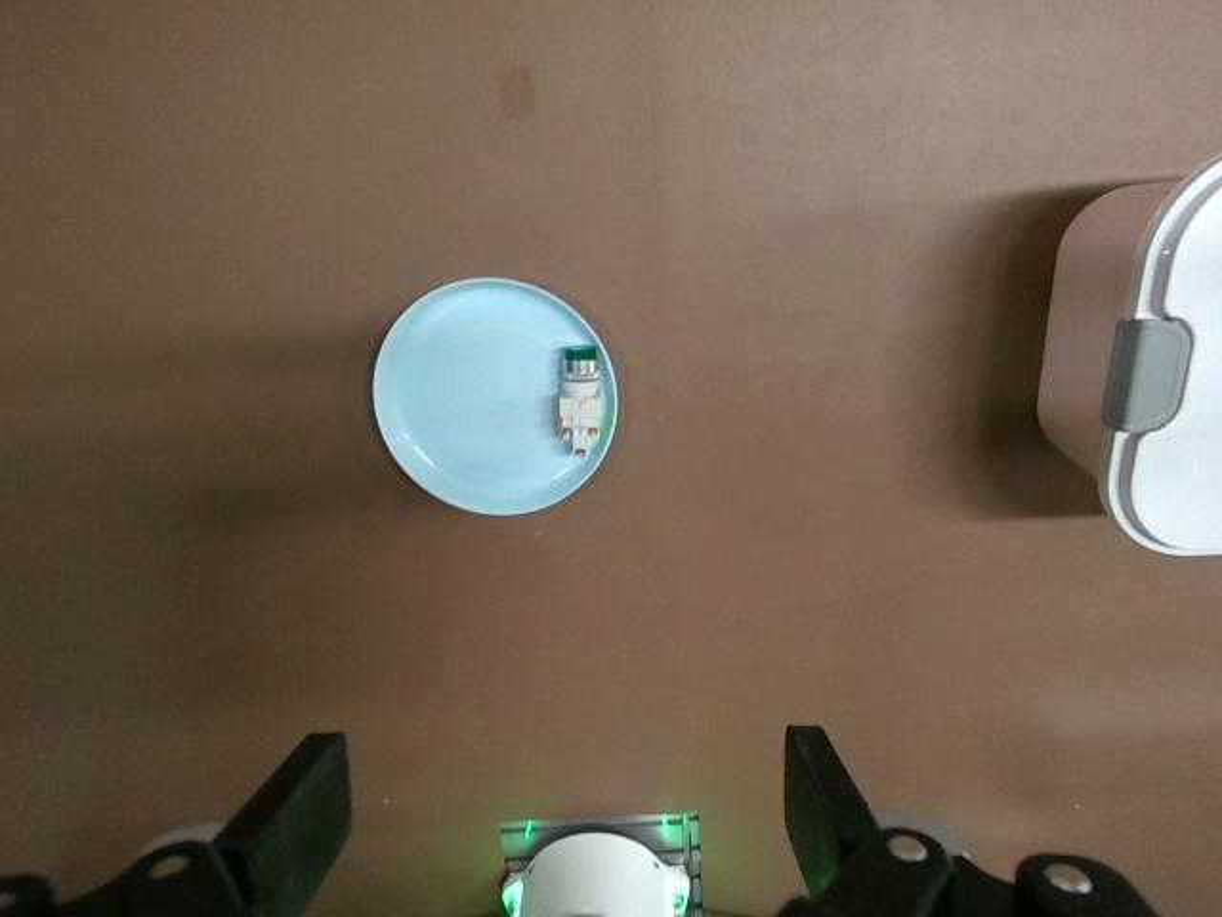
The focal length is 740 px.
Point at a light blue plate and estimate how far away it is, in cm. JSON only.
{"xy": [468, 362], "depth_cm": 56.2}
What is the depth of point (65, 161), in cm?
51.6
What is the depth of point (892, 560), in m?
0.622
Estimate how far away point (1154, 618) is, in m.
0.641
